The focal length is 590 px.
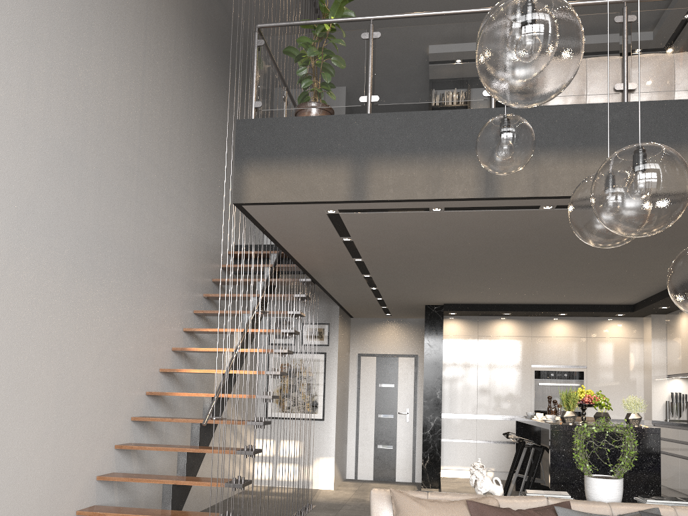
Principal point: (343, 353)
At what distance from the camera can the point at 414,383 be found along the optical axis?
9522 mm

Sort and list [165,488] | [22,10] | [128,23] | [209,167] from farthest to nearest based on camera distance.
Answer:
[209,167] → [128,23] → [165,488] → [22,10]

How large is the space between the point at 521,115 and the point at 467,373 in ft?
16.3

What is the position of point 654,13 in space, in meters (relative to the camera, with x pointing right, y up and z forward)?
(2.01, 2.20, 3.80)

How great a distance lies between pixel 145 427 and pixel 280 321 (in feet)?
12.0

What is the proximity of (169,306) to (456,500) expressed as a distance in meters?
3.65

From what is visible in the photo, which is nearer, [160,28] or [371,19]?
[371,19]

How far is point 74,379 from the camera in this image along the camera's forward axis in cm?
427

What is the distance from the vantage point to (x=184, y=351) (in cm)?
595

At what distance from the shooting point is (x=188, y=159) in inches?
241

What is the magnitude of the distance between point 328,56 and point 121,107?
1864mm

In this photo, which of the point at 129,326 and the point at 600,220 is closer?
the point at 600,220

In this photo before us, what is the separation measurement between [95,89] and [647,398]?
733 centimetres

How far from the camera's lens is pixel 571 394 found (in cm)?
523

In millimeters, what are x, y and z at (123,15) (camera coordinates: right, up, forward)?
(-1813, 2776, 4831)

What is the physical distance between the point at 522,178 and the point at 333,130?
1.29 metres

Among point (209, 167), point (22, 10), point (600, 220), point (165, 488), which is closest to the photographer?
point (600, 220)

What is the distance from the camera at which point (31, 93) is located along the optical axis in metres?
3.77

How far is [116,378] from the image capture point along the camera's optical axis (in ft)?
15.9

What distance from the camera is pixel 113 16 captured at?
4.69m

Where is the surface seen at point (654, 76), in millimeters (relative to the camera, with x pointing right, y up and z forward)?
(1990, 1776, 3774)

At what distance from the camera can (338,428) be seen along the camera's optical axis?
28.8 ft

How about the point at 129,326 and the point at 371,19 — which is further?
the point at 129,326
